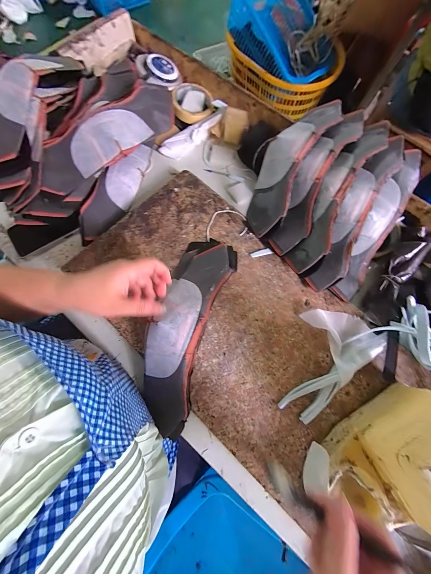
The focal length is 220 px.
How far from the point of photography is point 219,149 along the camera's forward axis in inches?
19.19

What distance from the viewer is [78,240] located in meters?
0.415

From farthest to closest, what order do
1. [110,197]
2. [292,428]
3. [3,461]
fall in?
[110,197], [292,428], [3,461]

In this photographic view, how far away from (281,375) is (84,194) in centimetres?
46.7

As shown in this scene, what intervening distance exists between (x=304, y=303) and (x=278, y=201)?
0.178 metres

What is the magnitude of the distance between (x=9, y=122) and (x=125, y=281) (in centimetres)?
32.3

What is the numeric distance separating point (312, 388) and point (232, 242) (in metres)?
0.266

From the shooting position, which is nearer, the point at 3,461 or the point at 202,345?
the point at 3,461

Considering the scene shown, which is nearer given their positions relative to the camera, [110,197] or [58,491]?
[58,491]

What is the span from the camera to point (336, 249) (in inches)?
14.63

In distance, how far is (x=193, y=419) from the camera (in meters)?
0.349

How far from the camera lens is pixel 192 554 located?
20.16 inches

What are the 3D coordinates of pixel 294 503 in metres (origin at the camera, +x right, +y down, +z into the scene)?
(0.105, 0.288, 0.290)

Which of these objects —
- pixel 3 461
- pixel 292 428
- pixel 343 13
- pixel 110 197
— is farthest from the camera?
pixel 343 13

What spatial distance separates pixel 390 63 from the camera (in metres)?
1.133

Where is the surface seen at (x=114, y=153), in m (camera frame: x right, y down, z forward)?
(-0.168, -0.221, 0.362)

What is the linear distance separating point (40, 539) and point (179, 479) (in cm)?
35.7

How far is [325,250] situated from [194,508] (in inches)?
19.85

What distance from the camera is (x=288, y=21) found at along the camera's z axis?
118.2cm

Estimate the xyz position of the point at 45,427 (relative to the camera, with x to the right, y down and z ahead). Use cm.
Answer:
(-13.5, 11.2, 17.3)

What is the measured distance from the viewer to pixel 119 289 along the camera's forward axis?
0.271m

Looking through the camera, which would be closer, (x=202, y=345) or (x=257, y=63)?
(x=202, y=345)

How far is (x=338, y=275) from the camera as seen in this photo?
36.3cm
